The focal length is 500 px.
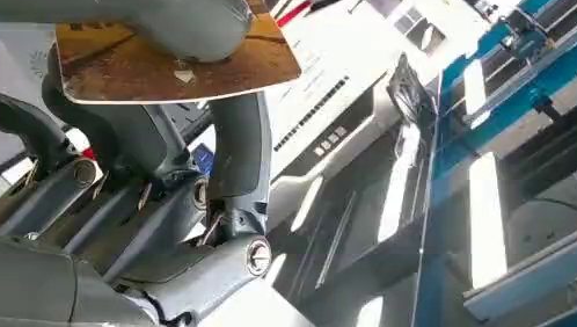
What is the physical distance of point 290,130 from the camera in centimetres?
661.2

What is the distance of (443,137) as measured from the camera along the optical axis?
4.485 m

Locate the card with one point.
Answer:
[179,67]

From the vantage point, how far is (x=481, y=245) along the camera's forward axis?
2.919 metres

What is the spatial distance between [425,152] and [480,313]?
6.655 ft

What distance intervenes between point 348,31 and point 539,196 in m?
3.303

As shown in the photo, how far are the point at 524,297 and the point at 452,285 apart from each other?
0.483 meters

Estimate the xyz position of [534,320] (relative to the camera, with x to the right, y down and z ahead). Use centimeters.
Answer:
(113.9, 73.2, 249.5)

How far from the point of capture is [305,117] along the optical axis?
6483mm

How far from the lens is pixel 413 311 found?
2.824m

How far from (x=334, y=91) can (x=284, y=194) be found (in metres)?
1.426

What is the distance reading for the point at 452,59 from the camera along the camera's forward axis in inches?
221.59

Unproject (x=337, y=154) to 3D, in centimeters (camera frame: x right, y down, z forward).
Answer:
(58.3, -11.1, 626.4)

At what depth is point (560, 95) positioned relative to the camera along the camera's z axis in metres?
3.775

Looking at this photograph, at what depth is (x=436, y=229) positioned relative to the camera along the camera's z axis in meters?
3.388
